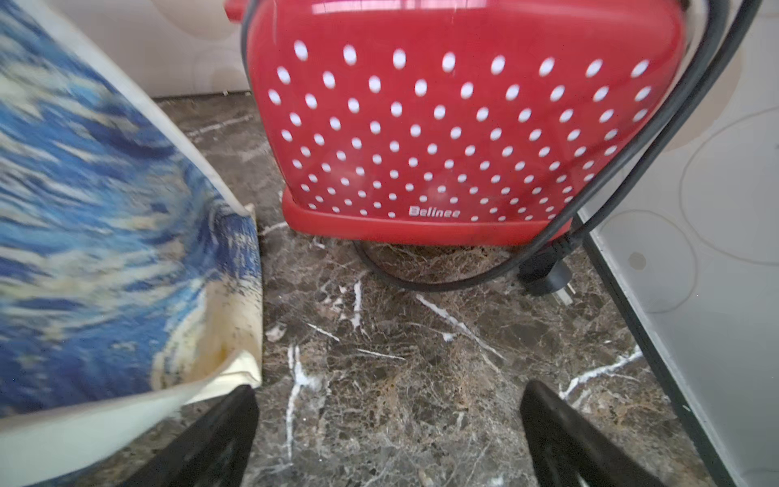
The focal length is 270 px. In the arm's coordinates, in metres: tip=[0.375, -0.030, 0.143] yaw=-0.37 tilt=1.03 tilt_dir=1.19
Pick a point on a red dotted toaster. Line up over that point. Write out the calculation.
Red dotted toaster: at (444, 114)
Going straight down, the gripper lands at: (384, 413)
Offset right in the picture ≈ 0.029 m
Offset up in the picture ≈ 0.130 m
Picture right, in the arm's axes = (cos(yaw), sin(yaw)) = (cos(-0.37), sin(-0.37)) = (0.932, -0.362)
Picture up, in the arm's axes = (-sin(yaw), cos(yaw)) = (0.362, 0.932)
Move = offset right × picture right + offset up × picture up = 0.029 × (0.932, -0.362) + 0.130 × (0.362, 0.932) = (0.074, 0.111) m
Target = tip + move = (0.375, -0.030) + (0.074, 0.111) = (0.449, 0.081) m
Distance to move = √(0.074² + 0.111²) = 0.133 m
Lined up before moving (within 0.02 m)? 0.133 ≥ 0.02, so no
